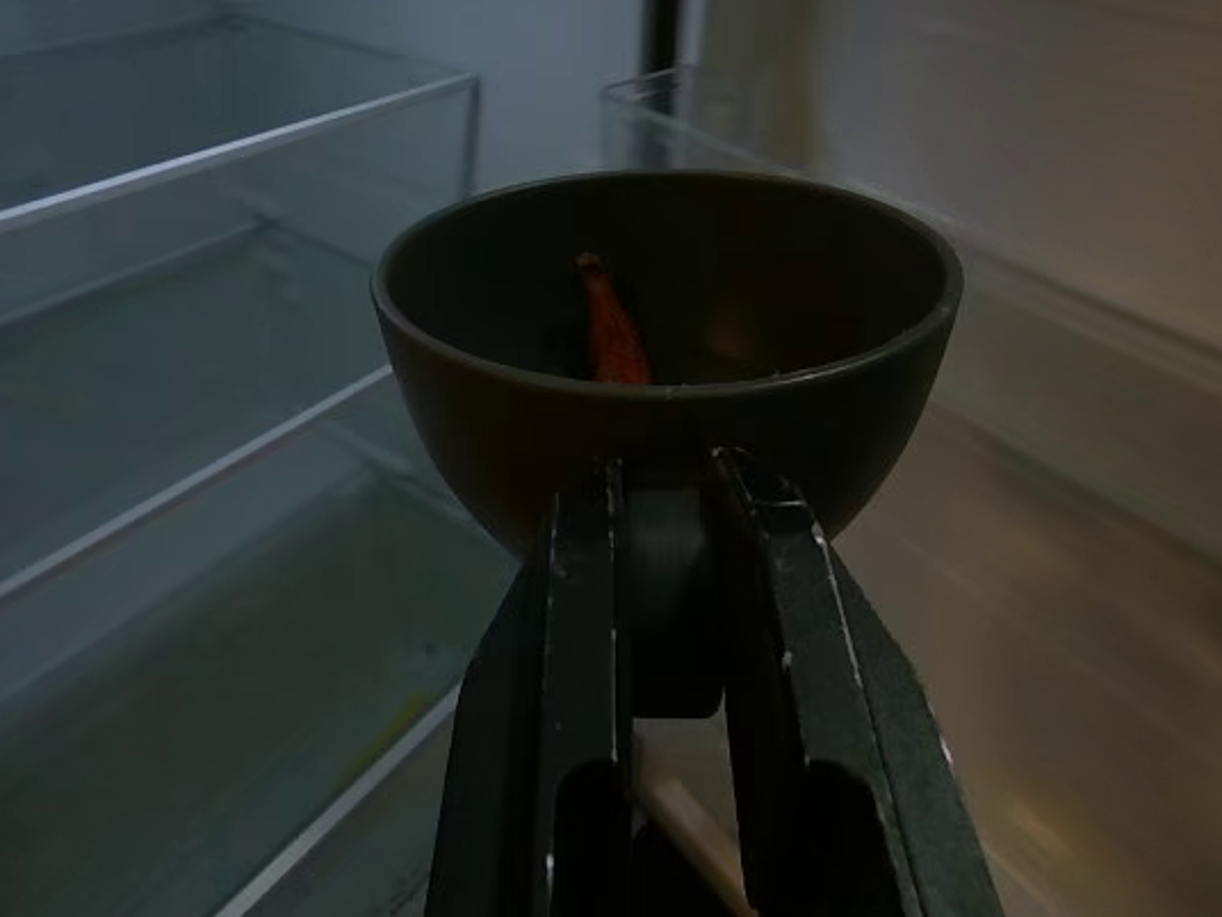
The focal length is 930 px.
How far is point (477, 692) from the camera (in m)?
0.074
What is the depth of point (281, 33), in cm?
64.2
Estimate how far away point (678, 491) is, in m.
0.103
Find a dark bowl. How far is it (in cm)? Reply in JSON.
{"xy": [794, 304], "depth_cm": 17.9}
